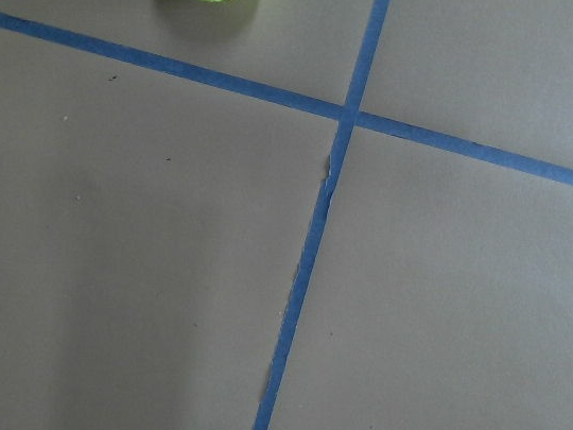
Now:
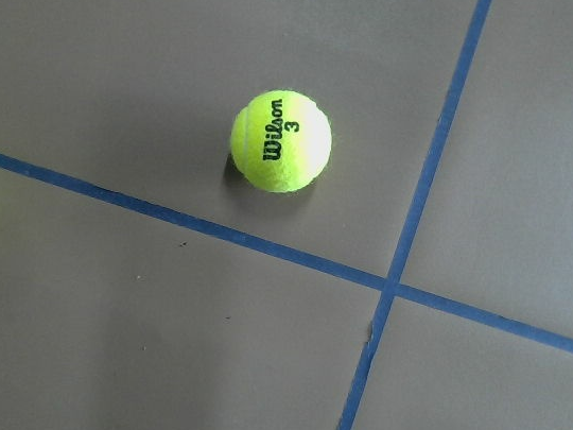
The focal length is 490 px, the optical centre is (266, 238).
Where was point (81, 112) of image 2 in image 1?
out of view
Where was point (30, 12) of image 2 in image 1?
out of view
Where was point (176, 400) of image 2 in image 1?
[118, 254]
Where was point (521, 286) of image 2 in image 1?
[496, 107]
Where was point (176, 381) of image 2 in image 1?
[116, 233]
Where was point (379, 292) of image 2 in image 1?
[336, 122]
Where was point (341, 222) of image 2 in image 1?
[290, 43]
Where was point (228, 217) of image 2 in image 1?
[162, 44]
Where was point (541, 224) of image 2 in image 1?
[518, 35]
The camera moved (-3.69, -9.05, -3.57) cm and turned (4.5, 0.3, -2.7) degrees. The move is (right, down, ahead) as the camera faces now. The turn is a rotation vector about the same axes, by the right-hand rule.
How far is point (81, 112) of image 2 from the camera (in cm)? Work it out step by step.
Same point in image 1: out of view, so can't triangulate
Estimated depth ≈ 37.1 cm
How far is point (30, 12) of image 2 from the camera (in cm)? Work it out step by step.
Same point in image 1: out of view, so can't triangulate
Estimated depth ≈ 37.1 cm
